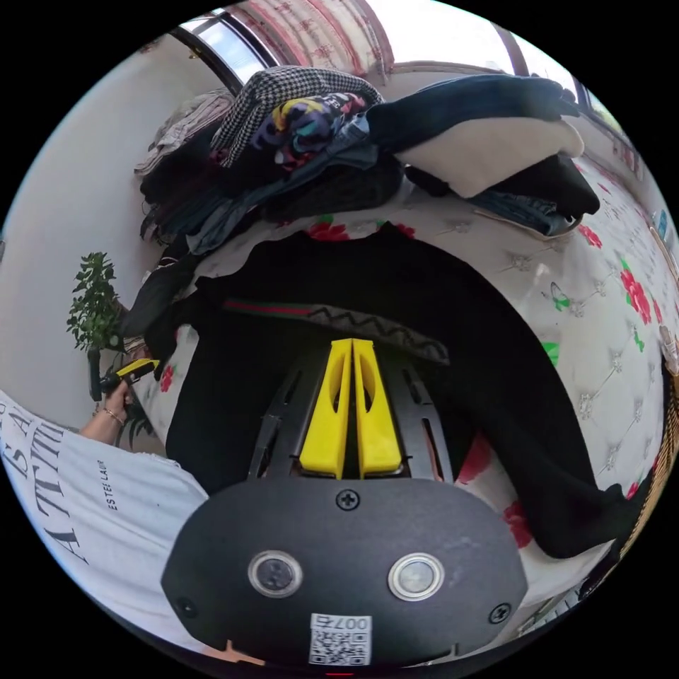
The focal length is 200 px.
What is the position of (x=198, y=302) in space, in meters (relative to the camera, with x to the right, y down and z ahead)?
(-0.427, -0.131, 0.519)

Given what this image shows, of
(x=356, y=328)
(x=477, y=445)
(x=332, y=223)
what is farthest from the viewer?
(x=332, y=223)

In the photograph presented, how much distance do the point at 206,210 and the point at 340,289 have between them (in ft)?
2.002

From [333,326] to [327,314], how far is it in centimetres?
2.9

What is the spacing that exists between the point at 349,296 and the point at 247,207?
0.570m

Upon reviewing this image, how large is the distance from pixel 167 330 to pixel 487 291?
86.4 cm

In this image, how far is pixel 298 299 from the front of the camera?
1.231 ft

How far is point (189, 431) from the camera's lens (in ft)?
1.203

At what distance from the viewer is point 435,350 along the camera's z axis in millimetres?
247

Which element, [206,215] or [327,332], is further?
[206,215]

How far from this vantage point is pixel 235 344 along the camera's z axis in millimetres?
397

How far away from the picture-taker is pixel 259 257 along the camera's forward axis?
47.3 cm

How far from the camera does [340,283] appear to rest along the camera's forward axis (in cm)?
35.4

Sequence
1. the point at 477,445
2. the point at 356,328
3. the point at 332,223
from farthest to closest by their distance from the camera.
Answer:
the point at 332,223, the point at 356,328, the point at 477,445

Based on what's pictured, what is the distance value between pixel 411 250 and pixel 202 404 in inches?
20.90

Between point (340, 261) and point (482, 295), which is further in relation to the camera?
point (340, 261)

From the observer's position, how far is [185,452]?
0.350 metres

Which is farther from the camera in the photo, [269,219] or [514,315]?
[269,219]

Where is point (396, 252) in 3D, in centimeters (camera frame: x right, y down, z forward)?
(10.8, -16.7, 32.8)

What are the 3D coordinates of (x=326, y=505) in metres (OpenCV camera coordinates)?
(-0.003, 0.042, 0.043)

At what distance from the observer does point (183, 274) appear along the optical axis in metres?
0.629

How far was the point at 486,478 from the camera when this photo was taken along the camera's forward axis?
0.170 metres

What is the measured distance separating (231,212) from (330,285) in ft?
1.813
